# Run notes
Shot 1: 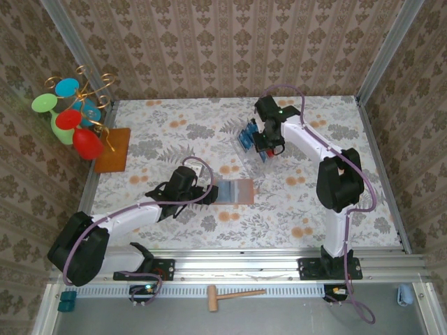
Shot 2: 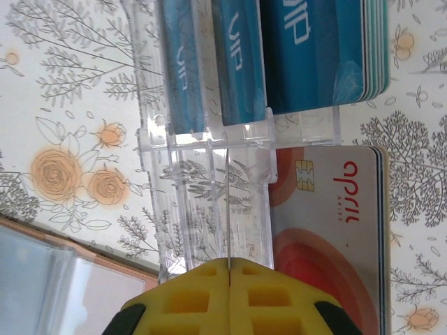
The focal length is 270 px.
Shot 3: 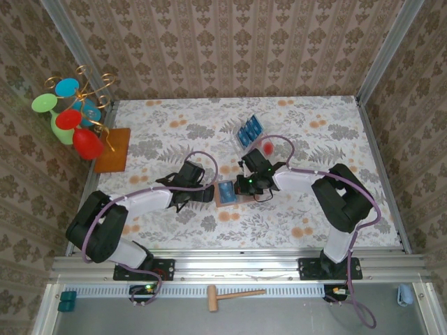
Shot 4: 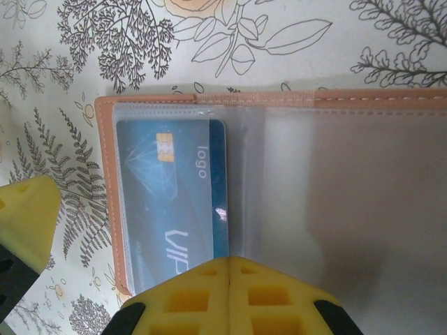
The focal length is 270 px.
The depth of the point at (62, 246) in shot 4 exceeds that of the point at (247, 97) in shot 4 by 90 mm.
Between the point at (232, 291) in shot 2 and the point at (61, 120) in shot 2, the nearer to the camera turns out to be the point at (232, 291) in shot 2.
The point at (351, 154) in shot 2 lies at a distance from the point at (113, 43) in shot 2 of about 177 mm.
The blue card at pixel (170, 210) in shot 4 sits 114 mm from the camera.
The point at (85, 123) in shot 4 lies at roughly 147 mm from the camera.
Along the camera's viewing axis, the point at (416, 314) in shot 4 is 80 mm out.
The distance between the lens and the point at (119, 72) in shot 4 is 126 mm.
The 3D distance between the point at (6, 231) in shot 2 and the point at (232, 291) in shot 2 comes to 224 mm.
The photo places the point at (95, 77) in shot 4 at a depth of 135 mm.
